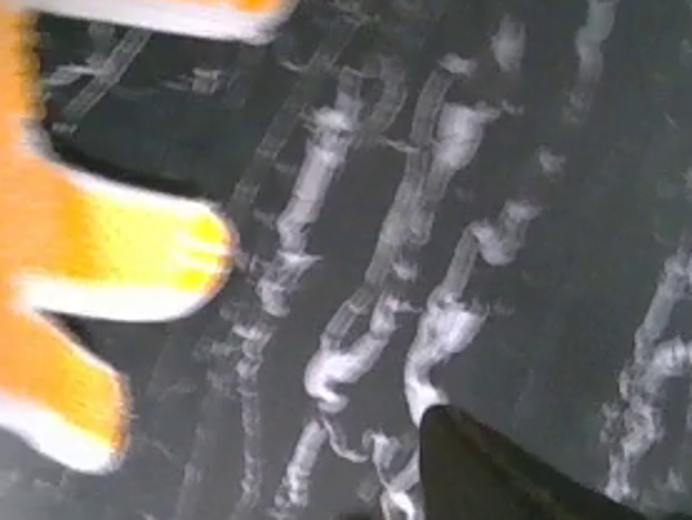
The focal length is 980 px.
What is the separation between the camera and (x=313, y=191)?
261 mm

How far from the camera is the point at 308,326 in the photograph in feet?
0.897

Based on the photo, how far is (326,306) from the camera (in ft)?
0.904

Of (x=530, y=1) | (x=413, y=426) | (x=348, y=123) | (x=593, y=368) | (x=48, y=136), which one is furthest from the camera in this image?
(x=593, y=368)

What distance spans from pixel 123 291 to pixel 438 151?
110 millimetres

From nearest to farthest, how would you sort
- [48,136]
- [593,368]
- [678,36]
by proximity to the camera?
1. [48,136]
2. [678,36]
3. [593,368]

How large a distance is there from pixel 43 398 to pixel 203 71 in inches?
3.29

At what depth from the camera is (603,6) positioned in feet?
1.048

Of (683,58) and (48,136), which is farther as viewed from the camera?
(683,58)

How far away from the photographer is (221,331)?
253mm

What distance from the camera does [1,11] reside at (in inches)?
7.02

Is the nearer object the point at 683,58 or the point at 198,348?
the point at 198,348

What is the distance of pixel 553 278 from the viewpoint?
344 millimetres

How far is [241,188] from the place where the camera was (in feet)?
0.801

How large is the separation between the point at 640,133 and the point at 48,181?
0.743ft

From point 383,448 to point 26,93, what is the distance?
171mm

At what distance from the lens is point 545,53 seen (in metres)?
0.307

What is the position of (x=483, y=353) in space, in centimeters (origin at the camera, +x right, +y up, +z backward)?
(4.4, -3.1, -33.0)

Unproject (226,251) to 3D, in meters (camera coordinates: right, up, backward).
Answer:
(-0.031, 0.002, -0.246)

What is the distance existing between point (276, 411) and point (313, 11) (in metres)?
0.108

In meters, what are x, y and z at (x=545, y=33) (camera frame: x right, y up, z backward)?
(0.058, 0.067, -0.305)

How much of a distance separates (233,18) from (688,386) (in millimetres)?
288

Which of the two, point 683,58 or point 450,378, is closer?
point 450,378
